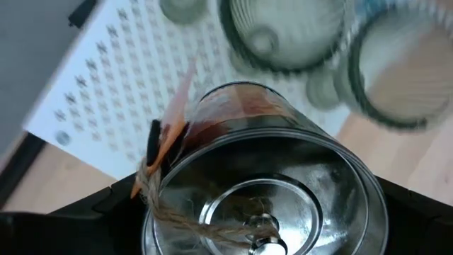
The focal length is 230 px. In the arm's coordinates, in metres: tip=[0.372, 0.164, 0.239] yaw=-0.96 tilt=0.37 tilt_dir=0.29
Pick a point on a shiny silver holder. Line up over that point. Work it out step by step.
Shiny silver holder: pixel (269, 191)
Spot straight below the gripper: (249, 169)
Gap right in the image: about -0.001 m
Gap up in the image: about -0.001 m
Image right, in the arm's axes = (cos(yaw), sin(yaw)) = (cos(-0.96), sin(-0.96)) = (0.574, -0.819)
Image up, in the arm's axes = (-sin(yaw), cos(yaw)) = (0.819, 0.574)
Move = gap right * image right + gap up * image up = -0.001 * (0.574, -0.819) + (-0.001) * (0.819, 0.574) = (-0.001, 0.000) m
Goal = tip + move = (0.372, 0.164) + (-0.001, 0.000) = (0.371, 0.164) m
Length of the move = sqrt((-0.001)^2 + 0.000^2) = 0.001 m
Lined up to begin with (within 0.02 m)? 0.001 < 0.02, so yes
